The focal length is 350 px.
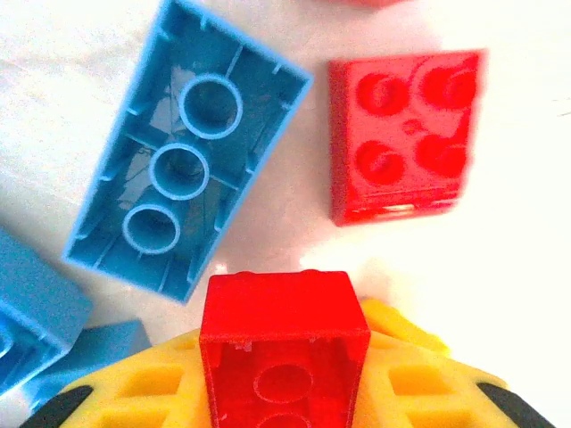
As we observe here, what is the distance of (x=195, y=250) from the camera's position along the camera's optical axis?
0.104 m

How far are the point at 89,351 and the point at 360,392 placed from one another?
8.6cm

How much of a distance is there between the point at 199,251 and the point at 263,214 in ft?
0.073

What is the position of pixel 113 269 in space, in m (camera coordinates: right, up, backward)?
(-0.041, -0.013, -0.086)

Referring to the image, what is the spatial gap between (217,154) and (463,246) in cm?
8.9

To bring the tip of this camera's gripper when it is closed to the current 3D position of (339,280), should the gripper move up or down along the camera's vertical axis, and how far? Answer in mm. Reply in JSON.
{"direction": "up", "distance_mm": 21}

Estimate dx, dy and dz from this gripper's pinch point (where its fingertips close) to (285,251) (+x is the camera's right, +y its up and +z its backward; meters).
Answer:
(0.001, 0.024, -0.022)

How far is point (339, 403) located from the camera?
0.074 metres

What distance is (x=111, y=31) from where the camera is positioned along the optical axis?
0.084m

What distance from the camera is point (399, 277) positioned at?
12.4cm

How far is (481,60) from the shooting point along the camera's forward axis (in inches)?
3.03

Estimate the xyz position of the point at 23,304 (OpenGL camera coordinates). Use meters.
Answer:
(-0.066, -0.023, -0.089)

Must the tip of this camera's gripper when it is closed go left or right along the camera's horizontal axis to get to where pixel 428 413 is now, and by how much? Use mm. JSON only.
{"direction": "right", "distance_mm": 24}

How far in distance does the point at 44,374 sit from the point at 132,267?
4.9 centimetres

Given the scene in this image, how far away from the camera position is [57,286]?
0.101m

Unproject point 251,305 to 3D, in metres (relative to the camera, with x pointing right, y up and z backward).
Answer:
(-0.006, -0.018, -0.068)

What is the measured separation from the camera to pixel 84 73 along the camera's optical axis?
0.087 m

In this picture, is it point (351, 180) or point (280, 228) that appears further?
point (280, 228)

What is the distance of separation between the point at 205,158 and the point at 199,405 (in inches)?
1.95

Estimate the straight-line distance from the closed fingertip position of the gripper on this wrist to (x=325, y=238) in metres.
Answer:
0.037

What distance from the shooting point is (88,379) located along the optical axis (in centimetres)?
6.5

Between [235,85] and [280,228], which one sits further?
[280,228]

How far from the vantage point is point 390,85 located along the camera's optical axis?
3.09 inches

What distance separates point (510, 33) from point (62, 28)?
0.115 m
